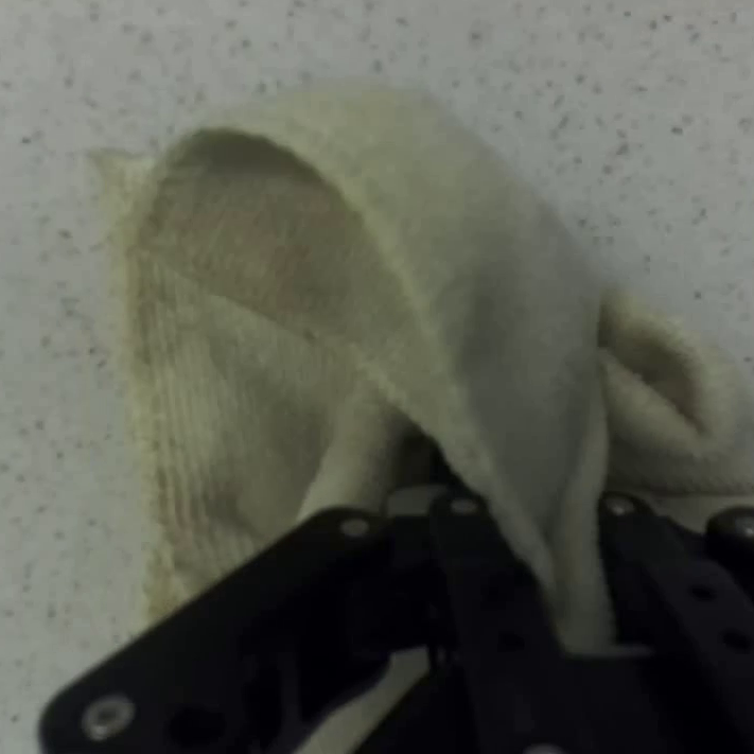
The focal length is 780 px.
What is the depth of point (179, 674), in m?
0.090
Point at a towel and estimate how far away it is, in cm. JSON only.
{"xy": [374, 315], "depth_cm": 14.2}
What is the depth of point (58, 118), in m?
0.150
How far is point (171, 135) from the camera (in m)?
0.154
